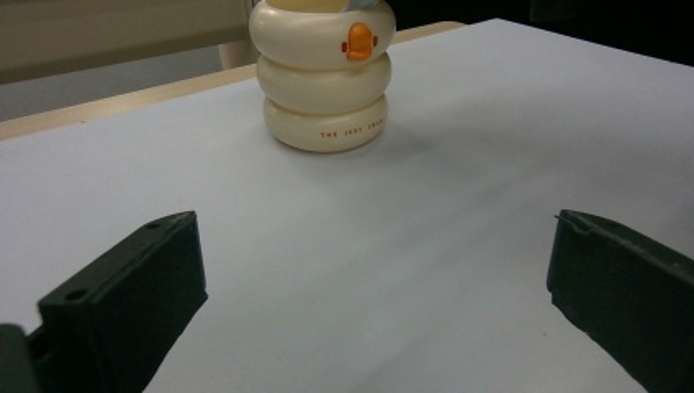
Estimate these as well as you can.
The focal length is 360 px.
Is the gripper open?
Yes, its two jaws are spread apart.
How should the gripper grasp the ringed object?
Close the jaws gently around its sides and keep it upright.
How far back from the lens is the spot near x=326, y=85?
9.6 in
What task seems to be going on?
The open gripper may be about to approach and pick up the object on the table, though the photo doesn't make this certain.
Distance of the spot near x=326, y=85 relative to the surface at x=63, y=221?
7.5 in
